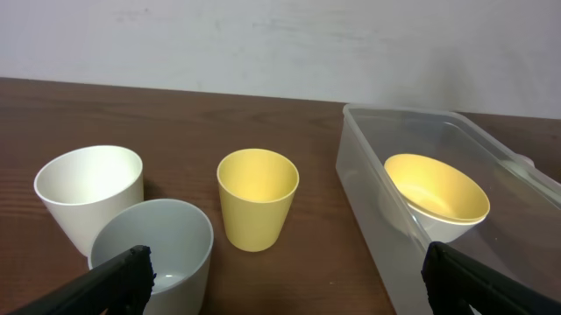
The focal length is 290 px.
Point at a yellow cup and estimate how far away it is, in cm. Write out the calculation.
Position in the image: (256, 171)
Edges: (258, 149), (258, 250)
Size in pixels = 250 - 149 = 101 px
Physical size ~ 10.2 cm
Depth = focal length * physical size / size in pixels = 290 * 10.2 / 101 = 29.3 cm
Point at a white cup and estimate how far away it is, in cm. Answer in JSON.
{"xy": [88, 182], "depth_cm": 26.6}
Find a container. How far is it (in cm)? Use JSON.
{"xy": [513, 241], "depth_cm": 31.7}
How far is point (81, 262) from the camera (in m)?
0.258
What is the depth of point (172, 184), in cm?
35.6
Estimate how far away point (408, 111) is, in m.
0.389
